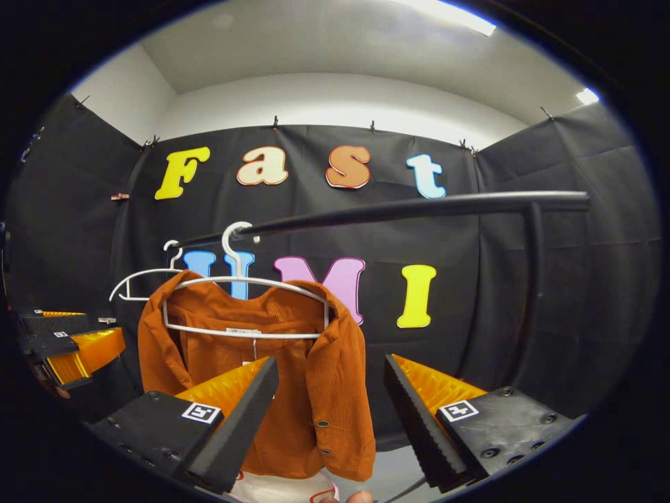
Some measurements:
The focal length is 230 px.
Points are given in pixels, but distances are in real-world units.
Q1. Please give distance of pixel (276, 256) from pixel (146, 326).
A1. 24.4 inches

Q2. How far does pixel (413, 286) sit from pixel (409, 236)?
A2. 9.3 inches

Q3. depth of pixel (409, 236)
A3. 35.4 inches

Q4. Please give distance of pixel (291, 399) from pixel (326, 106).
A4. 74.8 inches

